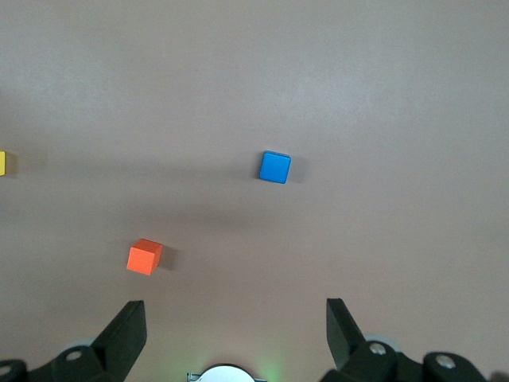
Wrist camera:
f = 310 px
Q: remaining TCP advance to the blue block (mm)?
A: ~405 millimeters
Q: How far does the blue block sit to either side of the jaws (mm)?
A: 48 millimeters to the right
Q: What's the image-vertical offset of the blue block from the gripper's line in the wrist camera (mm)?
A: 52 millimeters up
